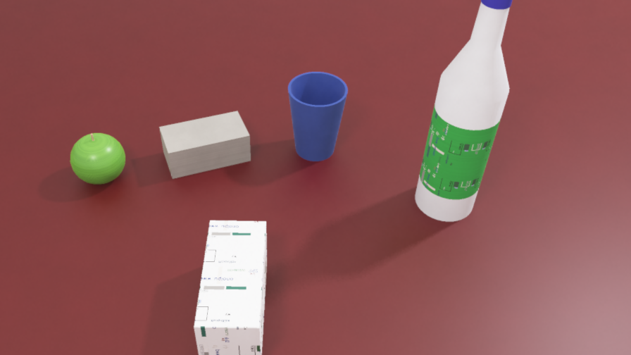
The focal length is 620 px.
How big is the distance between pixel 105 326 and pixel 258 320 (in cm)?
18.5

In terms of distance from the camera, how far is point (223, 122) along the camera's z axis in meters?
0.841

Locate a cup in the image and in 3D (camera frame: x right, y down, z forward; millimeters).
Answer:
(315,119), at (0, -75, 797)

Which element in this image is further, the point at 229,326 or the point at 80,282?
the point at 80,282

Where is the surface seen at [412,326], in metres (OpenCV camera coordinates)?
(0.105, 0.162, 0.672)

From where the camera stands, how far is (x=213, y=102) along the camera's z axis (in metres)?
0.948

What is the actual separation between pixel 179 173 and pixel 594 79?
699 millimetres

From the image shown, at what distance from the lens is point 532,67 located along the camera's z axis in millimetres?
1056

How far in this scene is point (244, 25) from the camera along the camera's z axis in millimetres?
1117

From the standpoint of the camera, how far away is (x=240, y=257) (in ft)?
2.102

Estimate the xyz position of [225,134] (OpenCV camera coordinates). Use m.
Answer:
(-0.120, -0.058, 0.824)

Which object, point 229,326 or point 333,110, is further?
point 333,110

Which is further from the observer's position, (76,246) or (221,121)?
(221,121)

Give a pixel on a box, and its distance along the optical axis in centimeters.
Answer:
(232, 289), 61.1 centimeters

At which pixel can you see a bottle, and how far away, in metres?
[465, 119], 0.676 metres

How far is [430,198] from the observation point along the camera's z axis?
0.774 metres

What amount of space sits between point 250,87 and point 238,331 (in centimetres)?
49.0

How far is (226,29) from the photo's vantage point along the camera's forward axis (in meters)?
1.105

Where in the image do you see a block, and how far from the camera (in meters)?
(205, 144), 0.808 meters

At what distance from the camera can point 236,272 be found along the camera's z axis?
24.65 inches

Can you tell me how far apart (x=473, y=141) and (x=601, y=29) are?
0.631 m
